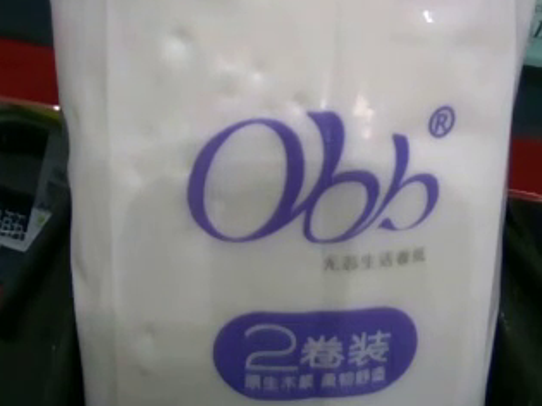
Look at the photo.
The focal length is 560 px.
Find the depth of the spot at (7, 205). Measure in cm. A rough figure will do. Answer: around 66 centimeters
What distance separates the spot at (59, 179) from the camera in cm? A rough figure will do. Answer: around 70 centimeters
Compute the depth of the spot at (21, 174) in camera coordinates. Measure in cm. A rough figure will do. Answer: around 68 centimeters
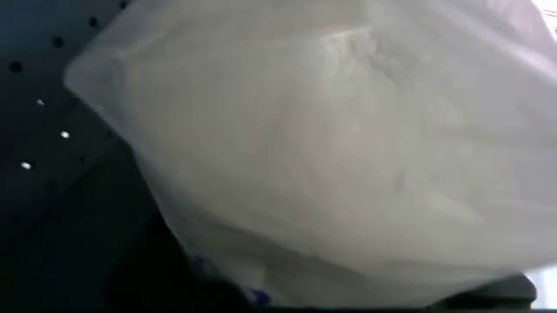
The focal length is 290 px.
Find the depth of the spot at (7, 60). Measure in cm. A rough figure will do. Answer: around 15 centimeters
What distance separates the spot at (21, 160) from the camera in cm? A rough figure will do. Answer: around 16 centimeters
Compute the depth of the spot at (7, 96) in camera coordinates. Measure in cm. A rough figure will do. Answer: around 15 centimeters
